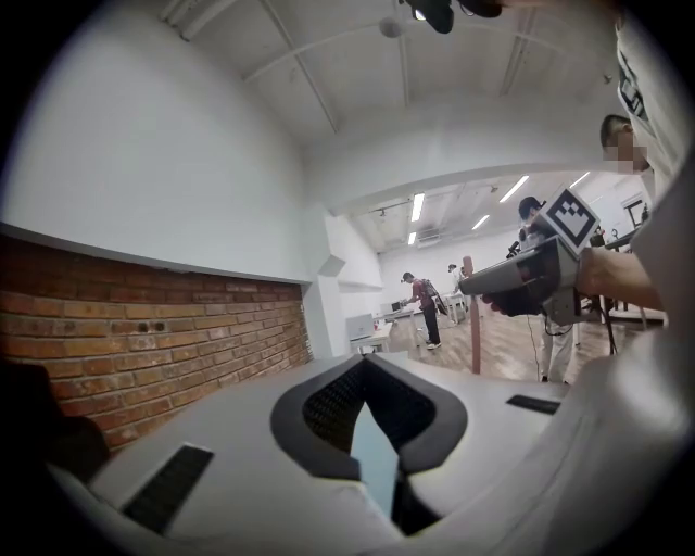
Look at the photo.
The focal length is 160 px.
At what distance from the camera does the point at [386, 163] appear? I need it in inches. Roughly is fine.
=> Somewhere near 54 in.
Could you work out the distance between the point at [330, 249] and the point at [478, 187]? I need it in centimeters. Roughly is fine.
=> 375 cm or so.
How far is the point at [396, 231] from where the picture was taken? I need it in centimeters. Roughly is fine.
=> 466 cm or so.
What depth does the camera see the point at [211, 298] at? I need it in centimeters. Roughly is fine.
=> Depth: 64 cm.
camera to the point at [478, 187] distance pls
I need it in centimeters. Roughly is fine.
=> I'd estimate 290 cm.
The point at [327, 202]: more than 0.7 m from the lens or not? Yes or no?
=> yes
